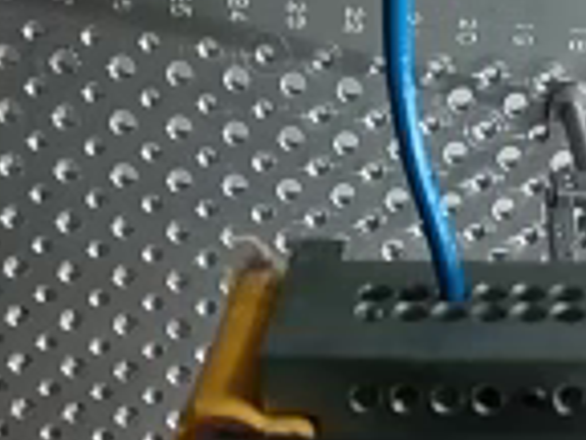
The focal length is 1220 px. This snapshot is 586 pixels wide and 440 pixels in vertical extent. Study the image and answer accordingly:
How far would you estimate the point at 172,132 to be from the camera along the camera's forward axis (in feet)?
1.497

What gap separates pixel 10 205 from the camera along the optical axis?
473mm

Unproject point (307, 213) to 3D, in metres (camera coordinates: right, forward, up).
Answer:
(0.005, 0.460, 0.002)

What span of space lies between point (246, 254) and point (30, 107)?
9.2cm

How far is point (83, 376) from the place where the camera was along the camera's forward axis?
1.624 feet

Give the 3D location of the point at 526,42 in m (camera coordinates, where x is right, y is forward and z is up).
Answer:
(0.082, 0.425, 0.063)

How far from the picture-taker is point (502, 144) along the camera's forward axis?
0.440 meters

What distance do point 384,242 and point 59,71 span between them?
0.131 m

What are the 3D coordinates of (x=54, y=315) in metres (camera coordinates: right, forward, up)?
(-0.090, 0.487, -0.037)

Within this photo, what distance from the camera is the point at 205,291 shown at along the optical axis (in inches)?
18.71

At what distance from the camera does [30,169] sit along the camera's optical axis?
1.531 feet

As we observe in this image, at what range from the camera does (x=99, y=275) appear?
478mm

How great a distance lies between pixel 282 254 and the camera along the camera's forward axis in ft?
1.526

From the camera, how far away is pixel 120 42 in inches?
17.52
